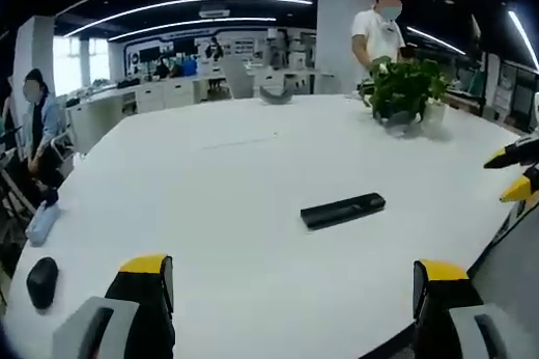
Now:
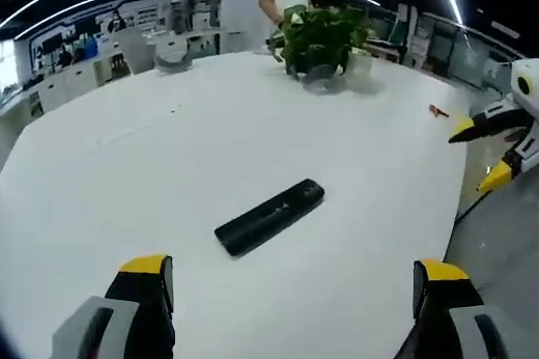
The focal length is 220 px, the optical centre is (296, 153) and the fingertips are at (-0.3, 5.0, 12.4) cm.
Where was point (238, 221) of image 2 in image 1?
[320, 208]
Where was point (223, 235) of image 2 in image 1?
[307, 213]
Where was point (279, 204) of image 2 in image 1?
[350, 204]
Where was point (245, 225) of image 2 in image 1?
[324, 211]
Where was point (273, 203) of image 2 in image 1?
[346, 202]
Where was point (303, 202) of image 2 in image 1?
[368, 207]
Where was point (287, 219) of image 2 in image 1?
[355, 214]
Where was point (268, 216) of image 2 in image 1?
[341, 209]
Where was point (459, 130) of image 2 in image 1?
[493, 157]
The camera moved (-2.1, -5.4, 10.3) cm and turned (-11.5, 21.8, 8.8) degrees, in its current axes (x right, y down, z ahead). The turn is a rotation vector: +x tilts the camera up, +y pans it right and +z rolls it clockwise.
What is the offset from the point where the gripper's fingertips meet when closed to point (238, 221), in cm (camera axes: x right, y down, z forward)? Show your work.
Same point in image 1: (320, 208)
Lens distortion: small
Corrected for the turn = (320, 208) rotated by (11.5, -21.8, -8.8) degrees = (240, 165)
Disparity in y = 165 - 221 = -56 px
Pixels from centre = 165 - 153 = 12 px
Depth = (focal length * move down - pixels from centre * move ahead) / disparity = (220 * (-5.4) - 12 * 10.3) / (-56) = (-1188 - 123.6) / (-56) = -1311.6 / (-56) = 23.4 cm
Right of the camera: about -6.5 cm
Down from the camera: about 7.7 cm
Offset = (right, down, depth) - fingertips = (-6.5, 7.7, 23.4) - (-0.3, 5.0, 12.4) = (-6.2, 2.7, 11.0) cm
Between the fingers? no
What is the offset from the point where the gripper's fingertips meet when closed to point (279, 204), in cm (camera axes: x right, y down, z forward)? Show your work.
Same point in image 1: (350, 204)
Lens distortion: small
Corrected for the turn = (350, 204) rotated by (11.5, -21.8, -8.8) degrees = (268, 156)
Disparity in y = 156 - 204 = -48 px
Pixels from centre = 156 - 153 = 3 px
Depth = (focal length * move down - pixels from centre * move ahead) / disparity = (220 * (-5.4) - 3 * 10.3) / (-48) = (-1188 - 30.9) / (-48) = -1218.9 / (-48) = 25.4 cm
Right of the camera: about -2.0 cm
Down from the camera: about 6.1 cm
Offset = (right, down, depth) - fingertips = (-2.0, 6.1, 25.4) - (-0.3, 5.0, 12.4) = (-1.7, 1.1, 13.0) cm
Between the fingers? no
